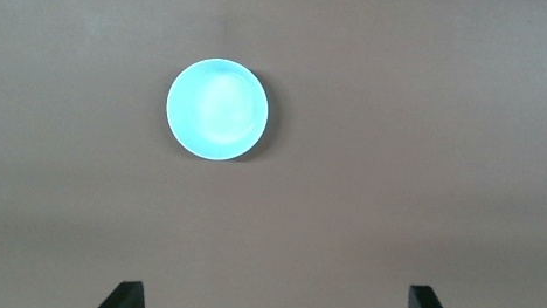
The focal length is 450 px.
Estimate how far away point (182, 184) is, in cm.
58.8
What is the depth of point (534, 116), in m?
0.579
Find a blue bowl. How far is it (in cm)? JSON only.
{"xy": [217, 104], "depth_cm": 57.2}
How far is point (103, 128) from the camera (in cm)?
58.1
